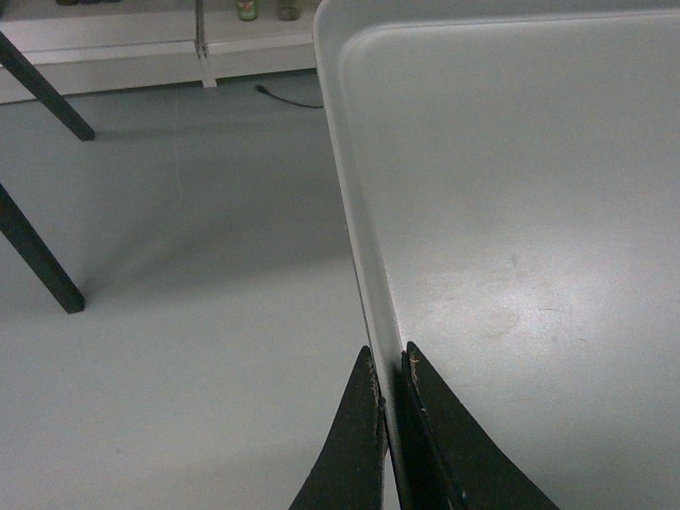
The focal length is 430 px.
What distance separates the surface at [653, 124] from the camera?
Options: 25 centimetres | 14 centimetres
14 centimetres
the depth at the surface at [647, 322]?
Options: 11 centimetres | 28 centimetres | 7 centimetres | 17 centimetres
11 centimetres
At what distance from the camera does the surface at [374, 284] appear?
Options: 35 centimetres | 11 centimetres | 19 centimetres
11 centimetres
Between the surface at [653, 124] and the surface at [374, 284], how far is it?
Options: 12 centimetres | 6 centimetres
12 centimetres
